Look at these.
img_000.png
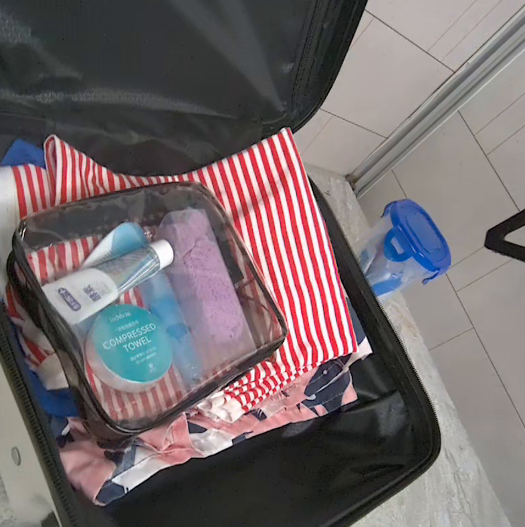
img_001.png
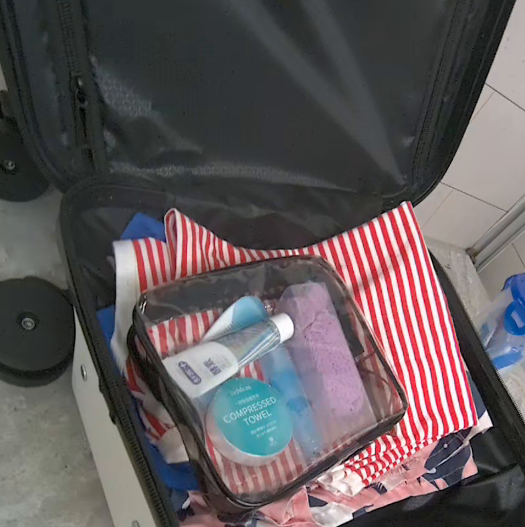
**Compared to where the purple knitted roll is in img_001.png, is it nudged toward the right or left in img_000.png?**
Left.

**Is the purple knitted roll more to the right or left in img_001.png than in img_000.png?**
Right.

